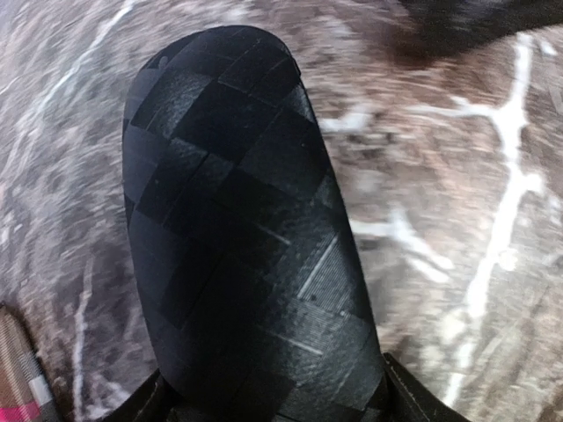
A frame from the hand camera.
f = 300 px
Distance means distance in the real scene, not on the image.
Q: How far is pixel x=237, y=163 from pixel x=350, y=298? No need to be exact.
A: 4 cm
Q: the depth at pixel x=424, y=33? No need to be exact.
A: 10 cm
Q: What is the direct line distance between pixel x=303, y=51 and pixel x=409, y=93? No need to be exact.
A: 5 cm
Q: Which one is farther, camera-wise: pixel x=392, y=380 or pixel x=303, y=51?
A: Pixel x=303, y=51
Q: In three-dimensional space, how far apart are pixel x=143, y=80 and pixel x=392, y=380? No need to be exact.
A: 12 cm
Q: distance from camera to pixel x=237, y=163? No need to be exact.
A: 7 cm
Q: Tell me the distance from the viewpoint to pixel x=350, y=298. No need to be exact.
A: 7 cm
Q: Compute the depth of pixel x=143, y=80 in camera coordinates. No need to be exact.
A: 9 cm
